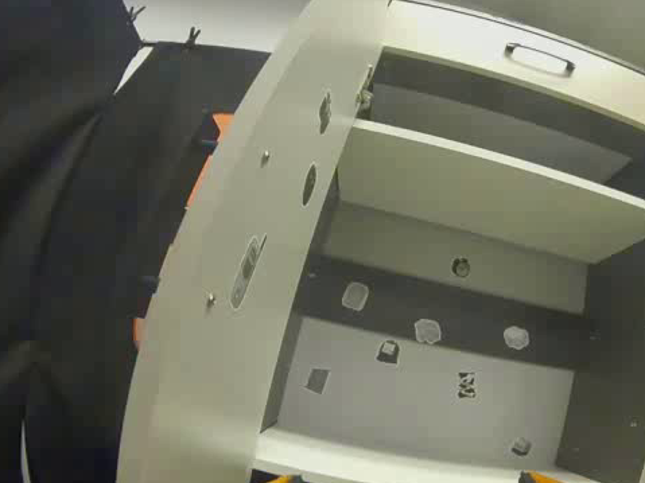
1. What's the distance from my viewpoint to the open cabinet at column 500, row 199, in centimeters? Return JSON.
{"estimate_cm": 59.9}
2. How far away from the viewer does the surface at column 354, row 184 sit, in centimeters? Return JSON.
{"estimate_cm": 70.3}
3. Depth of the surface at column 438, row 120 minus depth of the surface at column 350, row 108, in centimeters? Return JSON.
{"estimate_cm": 23.7}
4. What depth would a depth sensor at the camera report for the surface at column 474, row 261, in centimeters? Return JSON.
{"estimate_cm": 72.3}
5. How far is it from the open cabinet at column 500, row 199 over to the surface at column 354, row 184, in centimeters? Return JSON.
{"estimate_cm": 23.7}
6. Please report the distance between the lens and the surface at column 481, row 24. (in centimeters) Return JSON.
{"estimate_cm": 62.4}
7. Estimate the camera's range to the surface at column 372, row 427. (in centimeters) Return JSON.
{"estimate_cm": 64.2}
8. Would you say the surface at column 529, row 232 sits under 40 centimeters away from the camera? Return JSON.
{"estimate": false}
